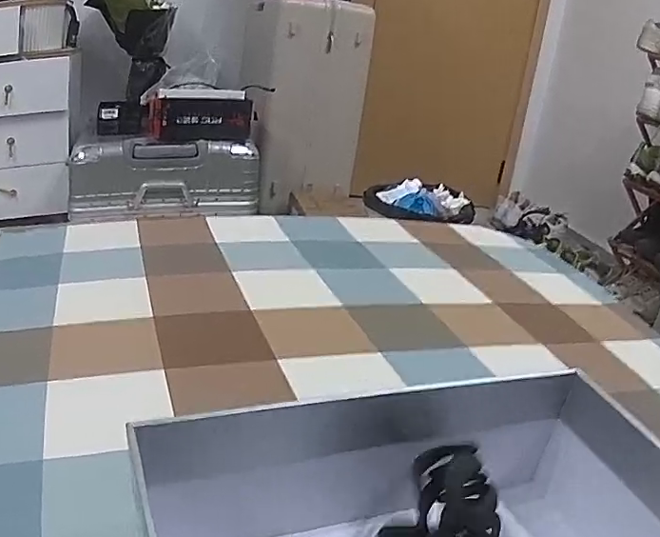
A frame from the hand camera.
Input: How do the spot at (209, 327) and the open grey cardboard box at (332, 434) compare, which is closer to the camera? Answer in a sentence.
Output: Weighing the spot at (209, 327) against the open grey cardboard box at (332, 434) for camera distance, the nearer is the open grey cardboard box at (332, 434).
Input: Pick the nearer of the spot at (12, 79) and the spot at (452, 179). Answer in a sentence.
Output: In the depth comparison of the spot at (12, 79) and the spot at (452, 179), the closer one is the spot at (12, 79).
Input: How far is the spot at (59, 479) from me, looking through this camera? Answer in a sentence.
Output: Looking through the camera, the spot at (59, 479) is about 21.5cm away.
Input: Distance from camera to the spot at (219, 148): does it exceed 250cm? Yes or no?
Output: No.
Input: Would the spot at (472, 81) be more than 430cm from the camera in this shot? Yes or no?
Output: No.
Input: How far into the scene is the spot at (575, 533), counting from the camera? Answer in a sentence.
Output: Along the camera's viewing axis, the spot at (575, 533) is 21.4cm out.
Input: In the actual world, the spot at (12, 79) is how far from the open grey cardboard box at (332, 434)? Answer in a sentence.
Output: Measured in 3D, the distance from the spot at (12, 79) to the open grey cardboard box at (332, 434) is 155.8cm.
